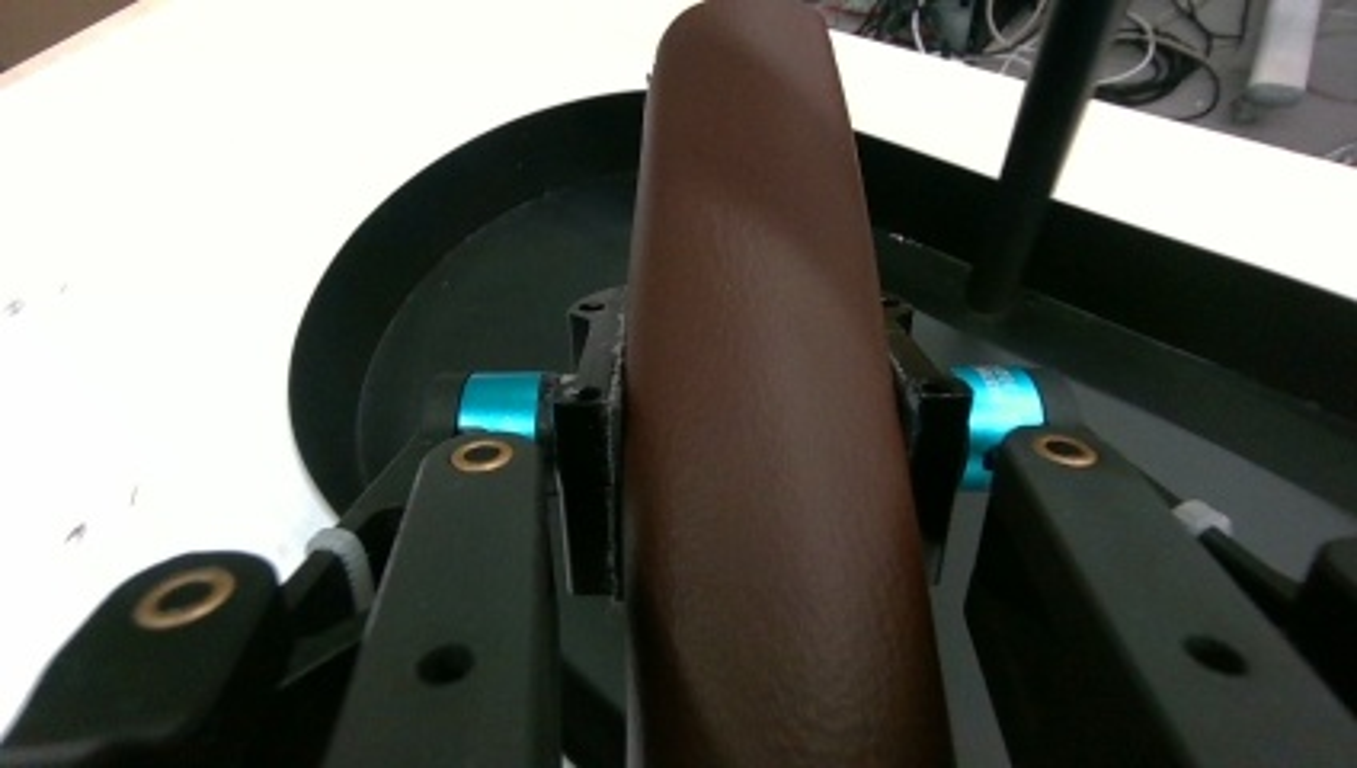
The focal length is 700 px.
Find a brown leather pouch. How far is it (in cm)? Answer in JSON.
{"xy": [753, 398], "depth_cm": 7.8}
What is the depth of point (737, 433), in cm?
7.7
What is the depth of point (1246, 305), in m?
0.144
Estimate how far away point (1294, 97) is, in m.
1.025
